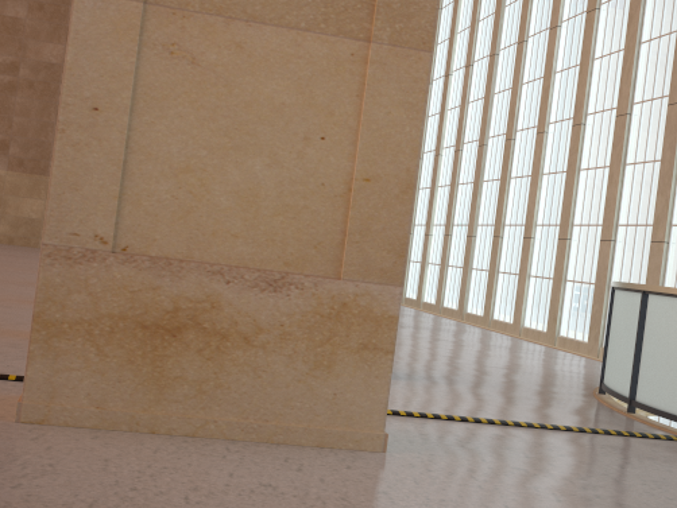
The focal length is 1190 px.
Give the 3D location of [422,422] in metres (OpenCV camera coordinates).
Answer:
(0.90, 1.79, 12.64)

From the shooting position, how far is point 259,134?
1019cm

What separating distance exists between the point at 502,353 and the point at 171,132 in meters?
15.9

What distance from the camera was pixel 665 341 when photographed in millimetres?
14929

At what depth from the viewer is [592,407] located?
636 inches

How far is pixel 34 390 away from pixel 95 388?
0.47 m

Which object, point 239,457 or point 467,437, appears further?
point 467,437

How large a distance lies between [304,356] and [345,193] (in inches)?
57.0

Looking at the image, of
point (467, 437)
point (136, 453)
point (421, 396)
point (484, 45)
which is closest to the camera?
point (136, 453)

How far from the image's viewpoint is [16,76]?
61977 millimetres

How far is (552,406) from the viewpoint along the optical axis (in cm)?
1574

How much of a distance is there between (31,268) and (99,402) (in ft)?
94.7

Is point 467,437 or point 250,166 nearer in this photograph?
point 250,166

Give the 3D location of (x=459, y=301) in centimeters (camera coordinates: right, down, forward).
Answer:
(467, 182, 4582)

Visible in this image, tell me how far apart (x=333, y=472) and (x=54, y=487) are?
2338 millimetres

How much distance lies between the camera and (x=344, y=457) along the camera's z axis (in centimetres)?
991

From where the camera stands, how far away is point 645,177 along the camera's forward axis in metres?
30.9

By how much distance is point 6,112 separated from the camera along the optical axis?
6195 centimetres

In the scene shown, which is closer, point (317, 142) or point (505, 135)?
point (317, 142)

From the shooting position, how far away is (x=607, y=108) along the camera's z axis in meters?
34.0

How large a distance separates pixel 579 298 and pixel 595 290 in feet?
5.01

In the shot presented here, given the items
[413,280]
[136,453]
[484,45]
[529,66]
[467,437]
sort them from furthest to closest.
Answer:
[413,280]
[484,45]
[529,66]
[467,437]
[136,453]

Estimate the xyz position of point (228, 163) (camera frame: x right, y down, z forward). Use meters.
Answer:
(-0.92, -0.76, 10.14)
